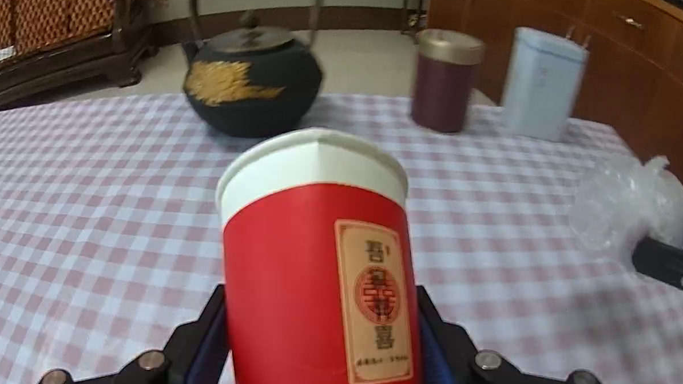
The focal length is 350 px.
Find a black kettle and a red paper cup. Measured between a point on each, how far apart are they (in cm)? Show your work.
Black kettle: at (253, 80), depth ≈ 28.7 cm
Red paper cup: at (322, 326), depth ≈ 7.6 cm
Difference in the image plane ≈ 14.6 cm
Depth difference = 28.7 − 7.6 = 21.1 cm
Straight-line distance = √(difference in the image plane² + depth difference²) = √(14.6² + 21.1²) = 25.7 cm
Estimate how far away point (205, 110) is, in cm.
30.6
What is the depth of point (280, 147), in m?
0.094
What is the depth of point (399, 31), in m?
2.433
